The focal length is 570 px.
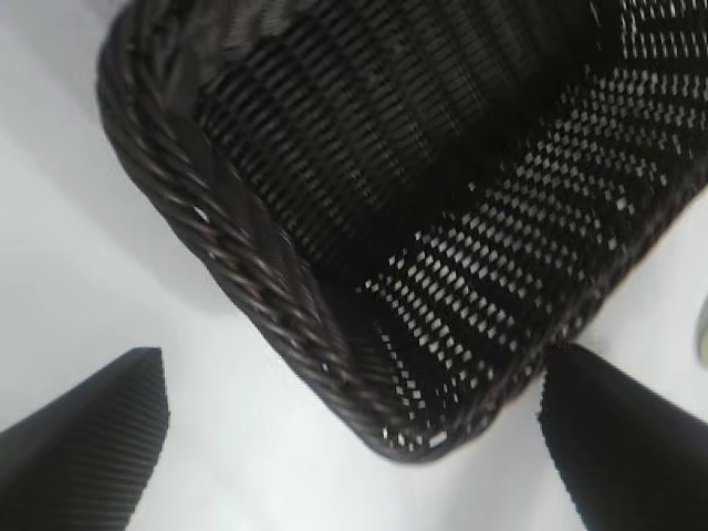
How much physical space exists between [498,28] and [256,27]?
0.471 ft

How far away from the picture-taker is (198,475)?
0.982 feet

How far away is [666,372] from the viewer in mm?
485

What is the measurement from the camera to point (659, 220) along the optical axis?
0.900 feet

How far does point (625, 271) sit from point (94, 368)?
0.249 m

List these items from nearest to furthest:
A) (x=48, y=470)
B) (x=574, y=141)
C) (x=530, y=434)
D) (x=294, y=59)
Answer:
(x=48, y=470), (x=294, y=59), (x=574, y=141), (x=530, y=434)

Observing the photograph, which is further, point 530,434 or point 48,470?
point 530,434

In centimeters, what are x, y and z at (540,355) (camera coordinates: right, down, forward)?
(7.8, 4.5, 24.8)

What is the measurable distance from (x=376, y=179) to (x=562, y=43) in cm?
15.1

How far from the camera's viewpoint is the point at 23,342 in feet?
0.822

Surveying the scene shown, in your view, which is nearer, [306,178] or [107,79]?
[107,79]

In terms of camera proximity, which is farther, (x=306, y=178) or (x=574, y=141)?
(x=574, y=141)

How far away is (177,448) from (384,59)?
9.01 inches

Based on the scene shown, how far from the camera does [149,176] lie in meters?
0.162

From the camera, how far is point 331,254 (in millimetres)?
308

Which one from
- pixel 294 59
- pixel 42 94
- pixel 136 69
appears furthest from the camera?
pixel 294 59

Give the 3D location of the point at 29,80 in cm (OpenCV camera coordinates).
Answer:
(-13.7, -7.1, 23.8)

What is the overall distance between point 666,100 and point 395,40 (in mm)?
158

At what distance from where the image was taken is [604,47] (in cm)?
36.8

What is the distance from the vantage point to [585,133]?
33.7cm

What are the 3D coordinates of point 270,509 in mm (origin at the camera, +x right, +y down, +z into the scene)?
(-51, 146, 325)

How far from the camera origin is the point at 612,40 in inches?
14.46
